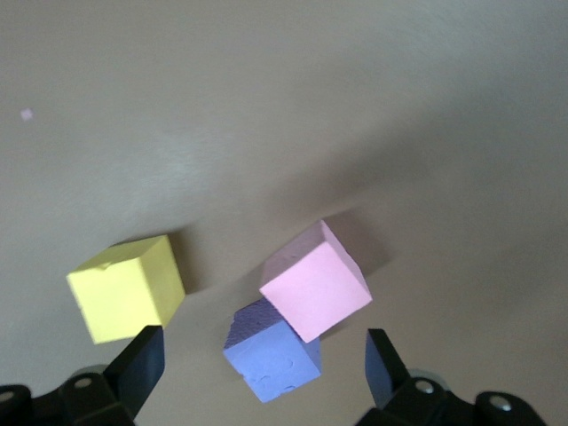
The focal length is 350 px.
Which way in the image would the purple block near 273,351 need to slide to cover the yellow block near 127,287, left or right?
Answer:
left
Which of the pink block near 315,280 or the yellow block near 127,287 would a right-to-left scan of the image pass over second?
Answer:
the yellow block
